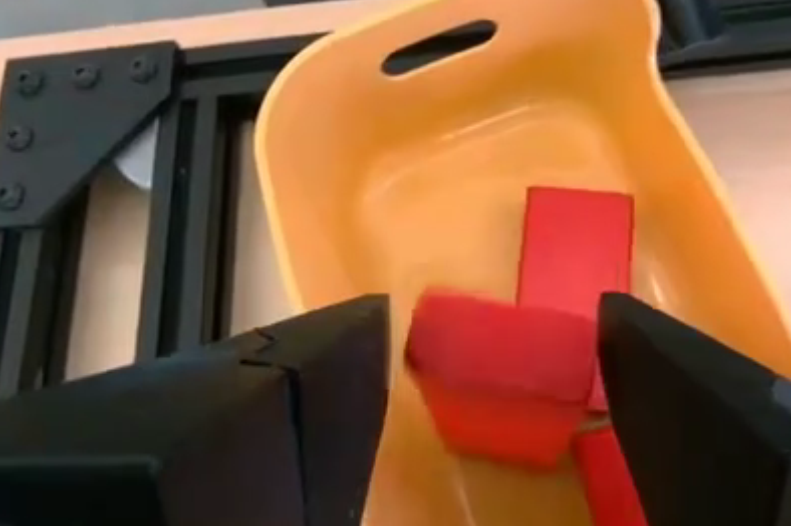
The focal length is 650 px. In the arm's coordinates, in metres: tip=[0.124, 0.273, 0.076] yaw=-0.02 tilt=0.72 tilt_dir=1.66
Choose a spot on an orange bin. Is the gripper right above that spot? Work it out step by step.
Orange bin: pixel (390, 145)
Spot straight below the gripper: (497, 382)
Error right in the picture: about -0.031 m
Error up in the picture: about 0.071 m
Picture right, in the arm's axes = (cos(yaw), sin(yaw)) = (cos(-0.02), sin(-0.02)) = (1.000, -0.020)
Picture up, in the arm's axes = (-sin(yaw), cos(yaw)) = (0.020, 1.000)
Move = error right * picture right + error up * picture up = -0.031 * (1.000, -0.020) + 0.071 * (0.020, 1.000) = (-0.030, 0.072) m
New position = tip + move = (0.124, 0.273) + (-0.030, 0.072) = (0.094, 0.345) m
Length of the move = sqrt((-0.030)^2 + 0.072^2) = 0.078 m
Lined up (within 0.02 m)? 0.078 >= 0.02, so no
